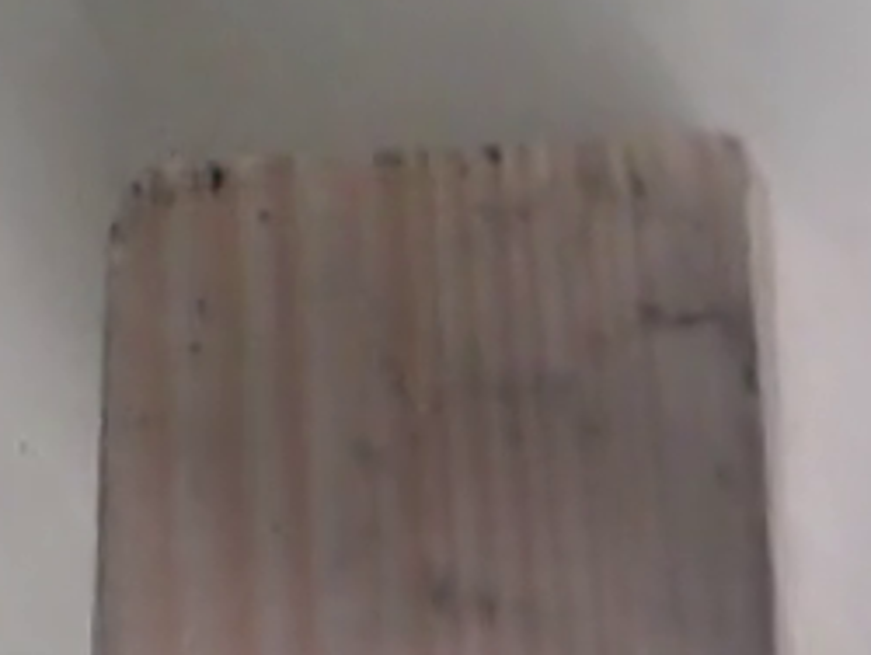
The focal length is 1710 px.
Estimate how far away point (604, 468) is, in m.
0.121
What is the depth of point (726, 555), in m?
0.118
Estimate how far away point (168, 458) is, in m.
0.128
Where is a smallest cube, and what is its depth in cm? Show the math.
Location: (437, 600)
Opposite edges: (102, 499), (768, 499)
Apparent span = 768 - 102 = 666 px
Physical span ≈ 4.9 cm
Depth = focal length · physical span / apparent span = 1710 · 4.9 / 666 = 12.6 cm
